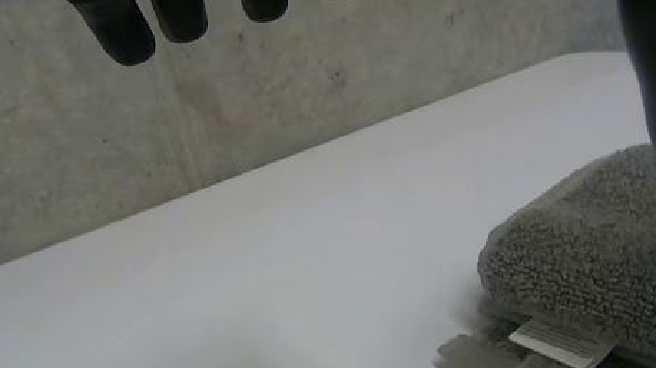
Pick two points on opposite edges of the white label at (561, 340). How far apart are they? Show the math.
Actual size ≈ 1.6 cm
Edges: (556, 359), (566, 326)
Size in the image = √((566 − 556)² + (359 − 326)²) = 34 px
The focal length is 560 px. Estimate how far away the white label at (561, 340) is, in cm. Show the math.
Distance = focal length × actual size ÷ size in the image = 560 × 1.6 ÷ 34 = 26.4 cm
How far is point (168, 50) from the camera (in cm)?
60.5
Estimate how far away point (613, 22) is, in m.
0.971
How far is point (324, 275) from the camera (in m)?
0.408
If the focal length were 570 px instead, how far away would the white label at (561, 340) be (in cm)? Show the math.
Distance = focal length × actual size ÷ size in the image = 570 × 1.6 ÷ 34 = 26.8 cm
